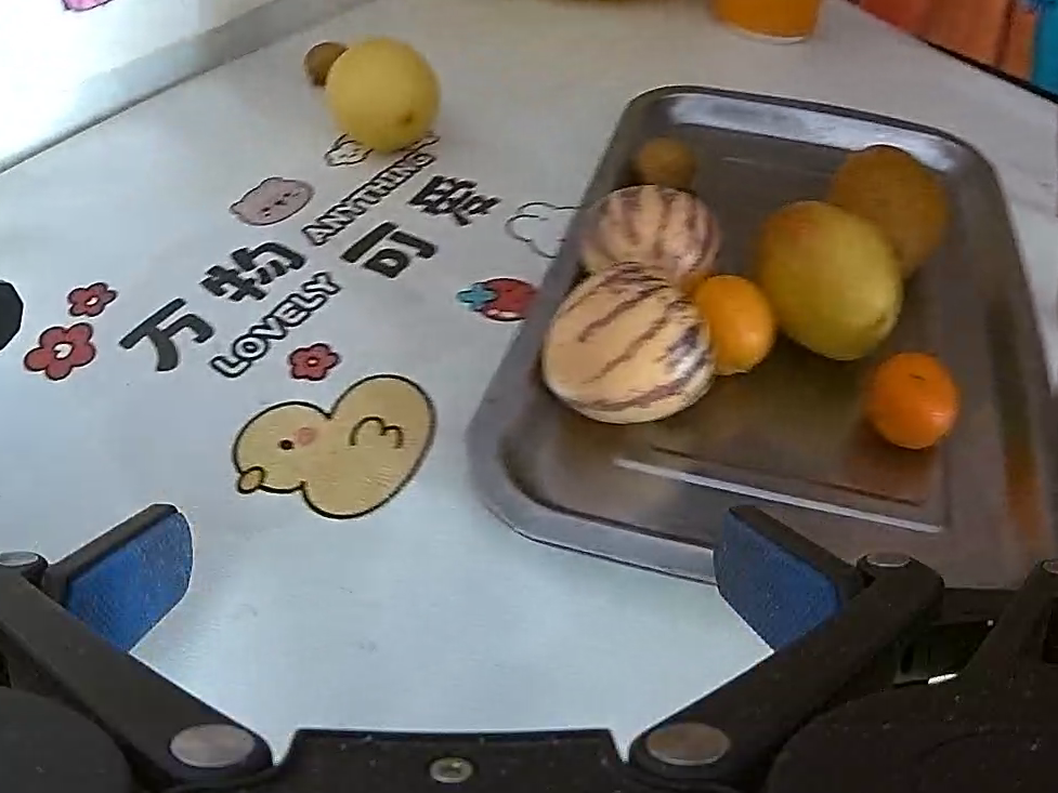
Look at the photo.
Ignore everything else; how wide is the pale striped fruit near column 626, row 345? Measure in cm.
Around 5.2 centimeters.
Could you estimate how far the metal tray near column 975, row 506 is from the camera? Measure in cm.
Around 22.7 centimeters.
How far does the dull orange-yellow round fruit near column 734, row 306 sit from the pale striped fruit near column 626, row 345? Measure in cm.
Around 5.2 centimeters.
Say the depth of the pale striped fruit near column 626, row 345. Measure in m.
Around 0.242 meters.
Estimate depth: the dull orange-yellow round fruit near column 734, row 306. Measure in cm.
Around 26.6 centimeters.
